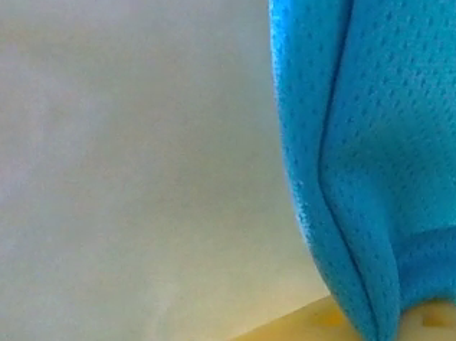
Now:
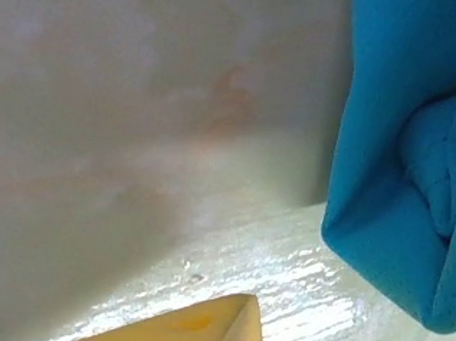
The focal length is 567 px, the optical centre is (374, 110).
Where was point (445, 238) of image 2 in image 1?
moved
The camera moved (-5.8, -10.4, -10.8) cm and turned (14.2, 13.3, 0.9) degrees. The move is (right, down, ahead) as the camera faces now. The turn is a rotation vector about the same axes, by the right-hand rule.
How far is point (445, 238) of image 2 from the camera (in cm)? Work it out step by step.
In image 1: it moved, so can't triangulate
Depth ≈ 10.0 cm
